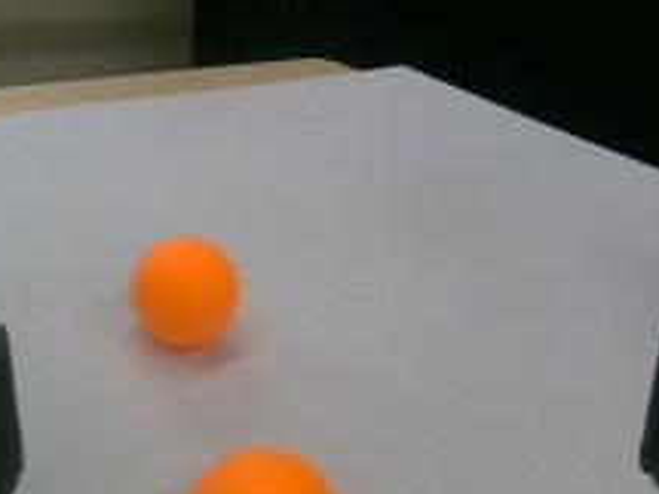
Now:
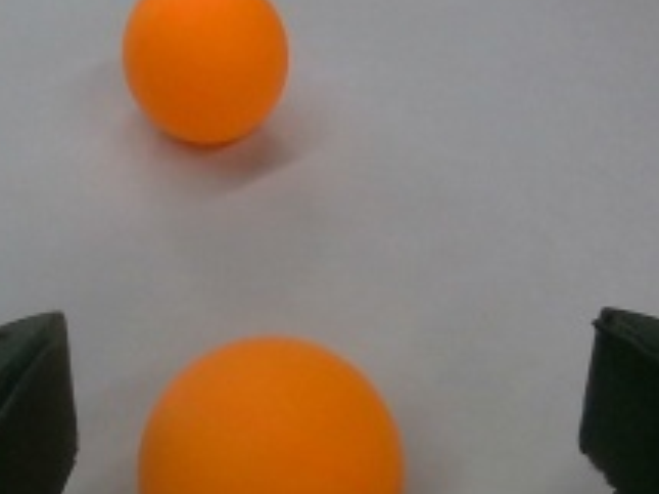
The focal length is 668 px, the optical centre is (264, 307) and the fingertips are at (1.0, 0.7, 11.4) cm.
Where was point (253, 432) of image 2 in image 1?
[255, 493]
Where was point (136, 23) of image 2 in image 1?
[141, 266]
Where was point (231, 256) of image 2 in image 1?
[208, 418]
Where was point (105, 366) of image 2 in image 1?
[128, 492]
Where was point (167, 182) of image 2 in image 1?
[154, 370]
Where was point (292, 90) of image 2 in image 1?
[244, 313]
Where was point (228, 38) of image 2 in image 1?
[201, 275]
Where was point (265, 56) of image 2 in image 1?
[225, 287]
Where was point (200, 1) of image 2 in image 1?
[183, 253]
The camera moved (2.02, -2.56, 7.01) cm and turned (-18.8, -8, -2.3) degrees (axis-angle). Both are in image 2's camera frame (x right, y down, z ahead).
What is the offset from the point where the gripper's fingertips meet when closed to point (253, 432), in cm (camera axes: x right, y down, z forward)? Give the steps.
In image 1: (255, 493)
Lens distortion: small
With the camera's turn undone = (255, 493) rotated by (18.8, 8, 2.3) degrees = (345, 271)
Disparity in y = 271 - 432 = -161 px
Pixels from centre = 271 - 307 = -36 px
Depth = (focal length * move down - pixels from centre * move ahead) / disparity = (668 * (-2.56) - (-36) * 7.01) / (-161) = (-1710.08 - (-252.36)) / (-161) = -1457.72 / (-161) = 9.1 cm
Right of the camera = (x - centre x) * depth / focal length = (253 - 264) * 9.1 / 668 = -0.1 cm
Down from the camera = (y - centre y) * depth / focal length = (432 - 307) * 9.1 / 668 = 1.7 cm
From the fingertips = (right, down, depth) - fingertips = (-0.1, 1.7, 9.1) - (1.0, 0.7, 11.4) = (-1.1, 1.0, -2.3) cm
Between the fingers? yes
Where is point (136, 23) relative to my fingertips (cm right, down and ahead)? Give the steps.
In image 1: (141, 266)
Lens distortion: small
With the camera's turn undone = (141, 266) rotated by (18.8, 8, 2.3) degrees = (237, 32)
Disparity in x = 237 - 136 = 101 px
Pixels from centre = 237 - 264 = -27 px
Depth = (focal length * move right - pixels from centre * move ahead) / disparity = (668 * 2.02 - (-27) * 7.01) / 101 = (1349.36 - (-189.27)) / 101 = 1538.63 / 101 = 15.2 cm
Right of the camera = (x - centre x) * depth / focal length = (136 - 264) * 15.2 / 668 = -2.9 cm
Down from the camera = (y - centre y) * depth / focal length = (23 - 307) * 15.2 / 668 = -6.5 cm
From the fingertips = (right, down, depth) - fingertips = (-2.9, -6.5, 15.2) - (1.0, 0.7, 11.4) = (-3.9, -7.2, 3.8) cm
Between the fingers? no
